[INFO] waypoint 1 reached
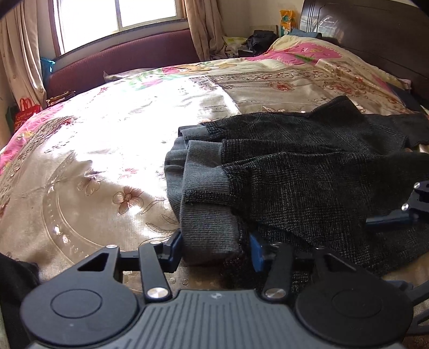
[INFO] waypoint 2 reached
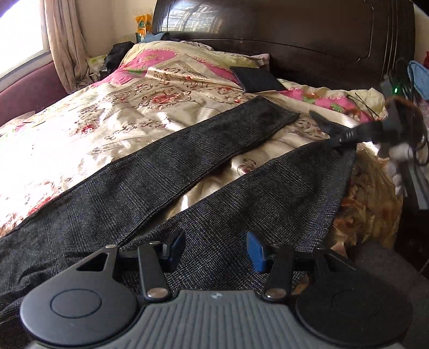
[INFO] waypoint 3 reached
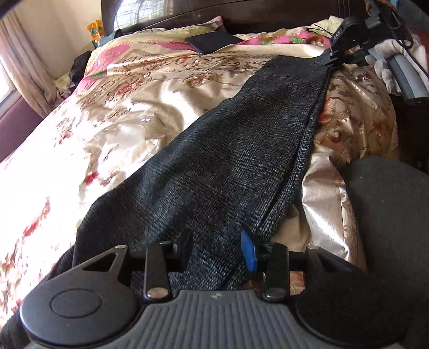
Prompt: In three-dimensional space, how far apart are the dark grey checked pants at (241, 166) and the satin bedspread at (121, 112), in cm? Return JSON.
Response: {"value_cm": 40.6}

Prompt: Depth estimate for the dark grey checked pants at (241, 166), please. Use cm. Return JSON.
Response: {"value_cm": 20.9}

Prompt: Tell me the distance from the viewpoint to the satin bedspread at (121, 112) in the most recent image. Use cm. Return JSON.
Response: {"value_cm": 46.8}

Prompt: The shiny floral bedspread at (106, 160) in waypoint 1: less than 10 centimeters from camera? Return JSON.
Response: {"value": false}

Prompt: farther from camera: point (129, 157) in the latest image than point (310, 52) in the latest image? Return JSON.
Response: {"value": false}

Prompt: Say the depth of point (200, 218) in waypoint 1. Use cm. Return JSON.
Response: {"value_cm": 14.7}

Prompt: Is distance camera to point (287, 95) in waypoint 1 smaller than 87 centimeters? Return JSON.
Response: {"value": true}

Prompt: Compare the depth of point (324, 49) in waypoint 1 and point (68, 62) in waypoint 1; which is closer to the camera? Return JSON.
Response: {"value": "point (324, 49) in waypoint 1"}

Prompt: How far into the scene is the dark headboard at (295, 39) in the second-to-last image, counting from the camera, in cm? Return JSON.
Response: {"value_cm": 68.9}

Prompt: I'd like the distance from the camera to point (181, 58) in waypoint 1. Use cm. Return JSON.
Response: {"value_cm": 179.7}

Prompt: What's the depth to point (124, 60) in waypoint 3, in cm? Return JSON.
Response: {"value_cm": 66.2}

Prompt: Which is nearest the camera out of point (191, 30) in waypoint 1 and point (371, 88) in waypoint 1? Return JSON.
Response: {"value": "point (371, 88) in waypoint 1"}

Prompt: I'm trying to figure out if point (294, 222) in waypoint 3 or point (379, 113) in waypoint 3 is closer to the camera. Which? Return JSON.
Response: {"value": "point (294, 222) in waypoint 3"}

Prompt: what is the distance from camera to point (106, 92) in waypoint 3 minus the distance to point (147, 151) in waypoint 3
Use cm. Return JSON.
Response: {"value_cm": 32.8}

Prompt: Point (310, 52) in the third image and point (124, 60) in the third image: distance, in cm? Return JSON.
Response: {"value_cm": 67.5}

